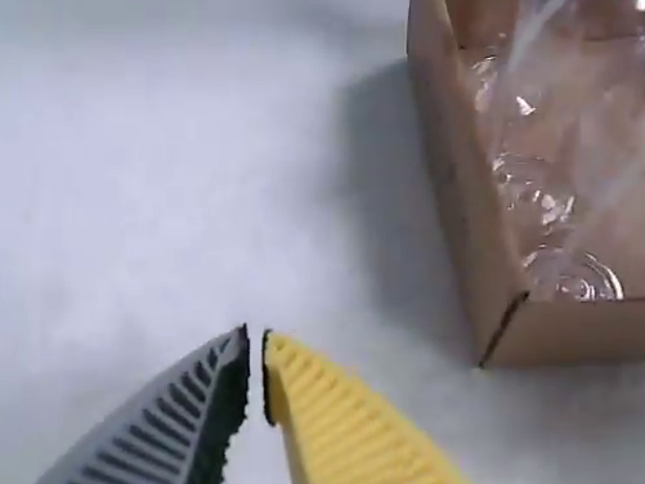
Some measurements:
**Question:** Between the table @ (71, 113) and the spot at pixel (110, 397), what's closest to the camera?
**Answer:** the spot at pixel (110, 397)

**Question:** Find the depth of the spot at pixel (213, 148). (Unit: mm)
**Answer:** 286 millimeters

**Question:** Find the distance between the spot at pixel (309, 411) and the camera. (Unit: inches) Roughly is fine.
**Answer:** 4 inches

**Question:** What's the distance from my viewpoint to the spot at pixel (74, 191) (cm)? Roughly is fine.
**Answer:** 27 centimeters

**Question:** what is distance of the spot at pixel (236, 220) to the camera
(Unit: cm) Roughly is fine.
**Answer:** 26 centimeters

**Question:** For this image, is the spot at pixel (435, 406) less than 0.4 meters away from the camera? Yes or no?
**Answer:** yes

